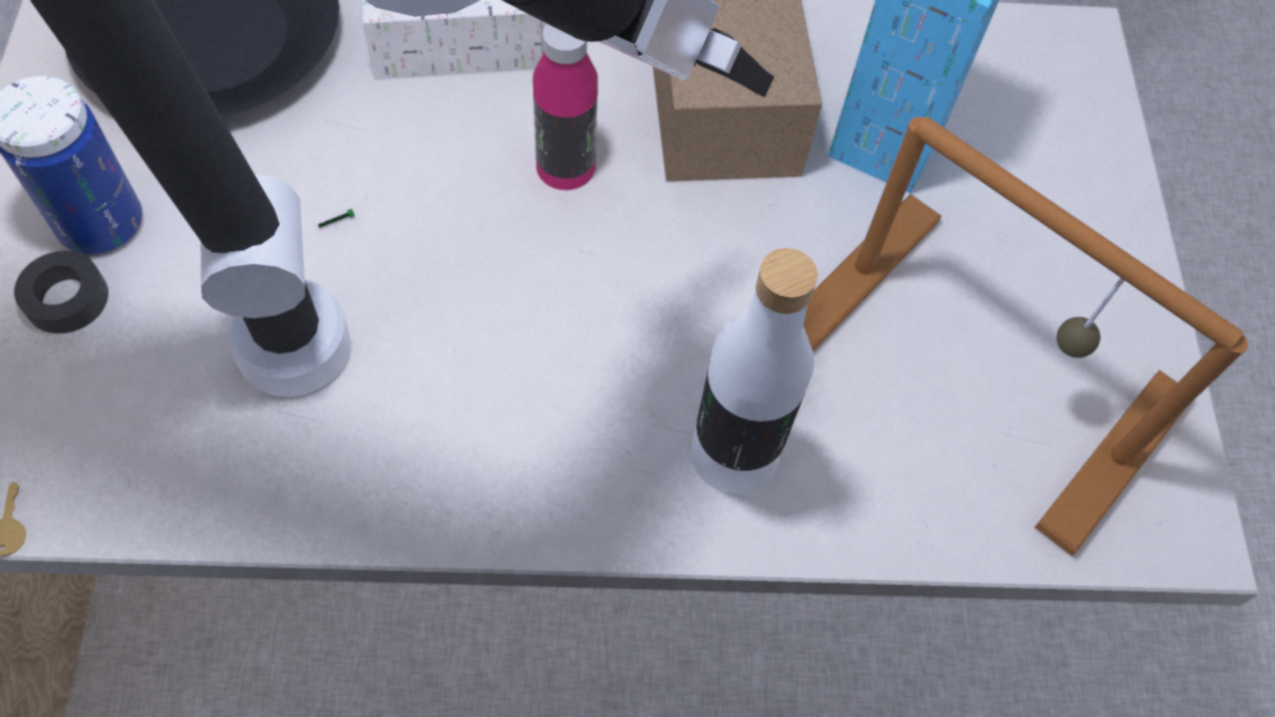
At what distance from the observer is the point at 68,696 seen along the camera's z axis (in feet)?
4.85

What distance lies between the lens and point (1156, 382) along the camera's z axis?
850 millimetres

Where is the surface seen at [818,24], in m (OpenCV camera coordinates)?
(0.153, -0.283, 1.013)

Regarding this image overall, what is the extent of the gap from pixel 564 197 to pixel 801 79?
0.20m

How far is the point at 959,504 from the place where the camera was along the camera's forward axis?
2.659ft

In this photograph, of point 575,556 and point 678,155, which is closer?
point 575,556

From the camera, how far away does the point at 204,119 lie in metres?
0.61

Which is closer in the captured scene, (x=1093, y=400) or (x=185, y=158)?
(x=185, y=158)

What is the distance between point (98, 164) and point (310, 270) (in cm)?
15.6

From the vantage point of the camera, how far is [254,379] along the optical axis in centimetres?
80.7

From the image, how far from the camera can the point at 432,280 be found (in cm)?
87.4

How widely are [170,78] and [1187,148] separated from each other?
5.983 ft

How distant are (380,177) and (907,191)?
1.339 ft

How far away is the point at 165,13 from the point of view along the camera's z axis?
977 mm

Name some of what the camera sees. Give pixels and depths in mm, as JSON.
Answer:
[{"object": "bottle", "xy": [757, 378], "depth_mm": 673}]

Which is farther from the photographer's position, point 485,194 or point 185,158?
point 485,194

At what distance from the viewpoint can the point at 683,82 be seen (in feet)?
2.83

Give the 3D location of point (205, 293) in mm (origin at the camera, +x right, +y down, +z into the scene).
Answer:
(-255, -38, 705)
